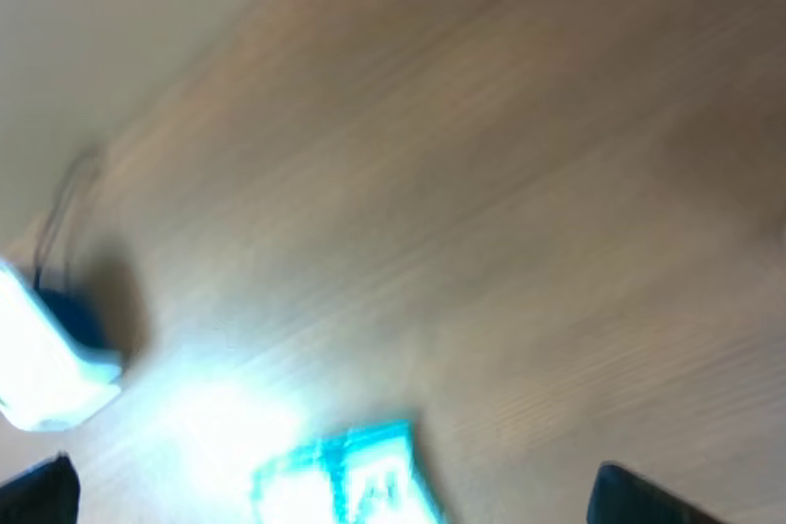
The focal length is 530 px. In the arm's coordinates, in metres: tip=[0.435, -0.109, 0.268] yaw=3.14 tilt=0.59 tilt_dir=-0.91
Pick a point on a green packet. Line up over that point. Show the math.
Green packet: pixel (347, 508)
Spot straight below the gripper: (496, 358)
Gap right in the picture ≈ -0.106 m
Gap up in the picture ≈ -0.115 m
Picture right, in the arm's axes = (cos(yaw), sin(yaw)) = (cos(3.14), sin(3.14)) = (-1.000, 0.002)
Picture up, in the arm's axes = (-sin(yaw), cos(yaw)) = (-0.002, -1.000)
Move = gap right × picture right + gap up × picture up = -0.106 × (-1.000, 0.002) + (-0.115) × (-0.002, -1.000) = (0.106, 0.115) m
Target = tip + move = (0.435, -0.109) + (0.106, 0.115) = (0.541, 0.006) m
Length of the move = √(0.106² + 0.115²) = 0.156 m
Lined up already (within 0.02 m)? 0.156 ≥ 0.02, so no
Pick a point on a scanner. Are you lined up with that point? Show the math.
Scanner: pixel (30, 343)
Spot straight below the gripper: (496, 358)
Gap right in the picture ≈ -0.356 m
Gap up in the picture ≈ 0.002 m
Picture right, in the arm's axes = (cos(yaw), sin(yaw)) = (cos(3.14), sin(3.14)) = (-1.000, 0.002)
Picture up, in the arm's axes = (-sin(yaw), cos(yaw)) = (-0.002, -1.000)
Move = gap right × picture right + gap up × picture up = -0.356 × (-1.000, 0.002) + 0.002 × (-0.002, -1.000) = (0.356, -0.003) m
Target = tip + move = (0.435, -0.109) + (0.356, -0.003) = (0.791, -0.112) m
Length of the move = √(0.356² + (-0.003)²) = 0.356 m
Lined up (within 0.02 m)? 0.356 ≥ 0.02, so no
